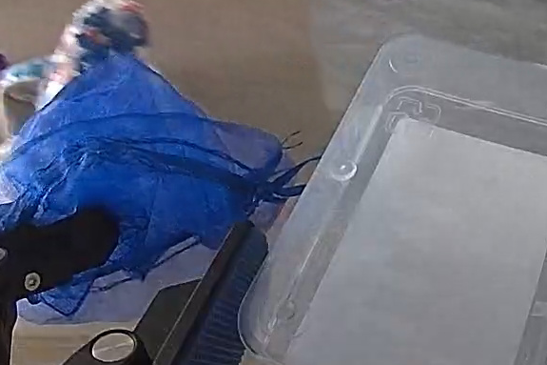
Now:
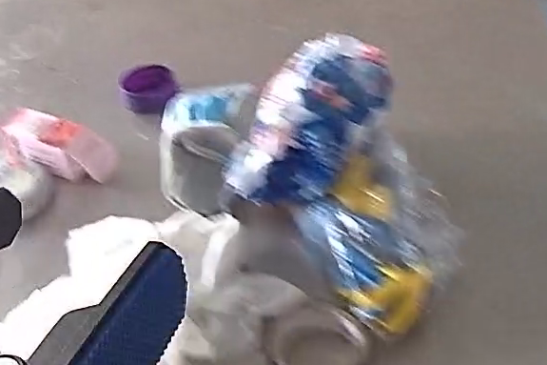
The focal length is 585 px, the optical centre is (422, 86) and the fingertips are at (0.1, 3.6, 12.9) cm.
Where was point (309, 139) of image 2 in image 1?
[85, 68]
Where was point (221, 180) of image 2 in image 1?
[33, 111]
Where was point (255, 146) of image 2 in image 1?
[51, 80]
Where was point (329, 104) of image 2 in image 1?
[96, 41]
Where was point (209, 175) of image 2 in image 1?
[28, 111]
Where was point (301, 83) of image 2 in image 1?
[76, 31]
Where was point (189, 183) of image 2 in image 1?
[16, 121]
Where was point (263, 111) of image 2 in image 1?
[55, 56]
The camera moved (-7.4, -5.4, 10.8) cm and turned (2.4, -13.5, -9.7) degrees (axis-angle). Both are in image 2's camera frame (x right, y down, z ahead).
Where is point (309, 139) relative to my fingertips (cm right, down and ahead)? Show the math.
Match in image 1: (85, 68)
Lens distortion: too large to triangulate
Depth ~ 29.5 cm
Right of the camera ~ -5.8 cm
Down from the camera ~ 2.8 cm
Offset = (right, down, depth) - fingertips = (-5.8, 2.8, 29.5) - (0.1, 3.6, 12.9) = (-5.9, -0.8, 16.6) cm
If I closed now, would that point be between the fingertips? no
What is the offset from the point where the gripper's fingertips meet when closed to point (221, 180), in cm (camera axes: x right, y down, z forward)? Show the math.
Match in image 1: (33, 111)
Lens distortion: too large to triangulate
Depth ~ 32.5 cm
Right of the camera ~ -11.8 cm
Down from the camera ~ 5.5 cm
Offset = (right, down, depth) - fingertips = (-11.8, 5.5, 32.5) - (0.1, 3.6, 12.9) = (-11.9, 1.9, 19.6) cm
If I closed now, would that point be between the fingertips? no
